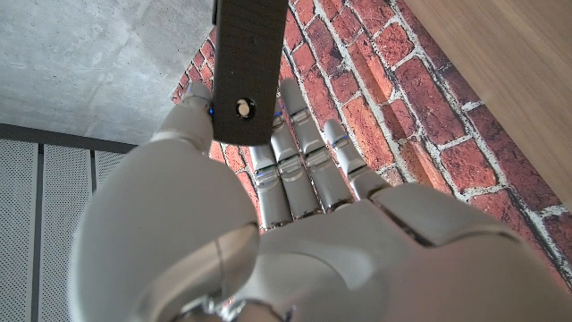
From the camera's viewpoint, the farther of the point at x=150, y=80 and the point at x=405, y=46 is the point at x=150, y=80.
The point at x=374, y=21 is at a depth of 18.8 inches.
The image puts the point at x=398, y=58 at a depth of 17.5 inches.
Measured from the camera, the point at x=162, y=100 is 44.8 inches away.
